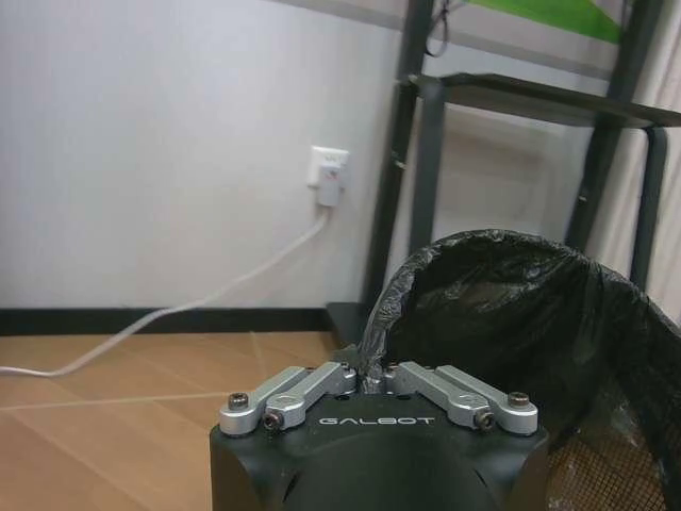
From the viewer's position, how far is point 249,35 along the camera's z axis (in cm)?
79.0

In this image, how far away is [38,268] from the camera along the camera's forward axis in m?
0.810

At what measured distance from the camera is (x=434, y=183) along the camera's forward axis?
27.79 inches

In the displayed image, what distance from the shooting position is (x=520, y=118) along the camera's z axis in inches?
40.41

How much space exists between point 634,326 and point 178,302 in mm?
860

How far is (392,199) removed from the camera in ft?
2.798

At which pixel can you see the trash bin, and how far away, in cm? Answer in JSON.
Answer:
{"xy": [510, 318], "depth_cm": 25.8}

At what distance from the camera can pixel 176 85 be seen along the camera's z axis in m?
0.780

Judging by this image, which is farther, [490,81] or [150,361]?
[150,361]

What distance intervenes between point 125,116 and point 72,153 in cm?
11.7

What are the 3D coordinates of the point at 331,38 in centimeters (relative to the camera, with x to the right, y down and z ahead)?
(-2.1, -45.1, 83.7)

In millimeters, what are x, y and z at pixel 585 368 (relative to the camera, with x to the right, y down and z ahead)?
(149, 65, 255)

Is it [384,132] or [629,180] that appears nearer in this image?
[384,132]

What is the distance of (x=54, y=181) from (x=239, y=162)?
340 millimetres

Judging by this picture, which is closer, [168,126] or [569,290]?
[569,290]

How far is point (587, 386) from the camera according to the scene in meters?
0.255

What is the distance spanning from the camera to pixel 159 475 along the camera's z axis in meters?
0.565

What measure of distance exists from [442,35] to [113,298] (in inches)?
35.26
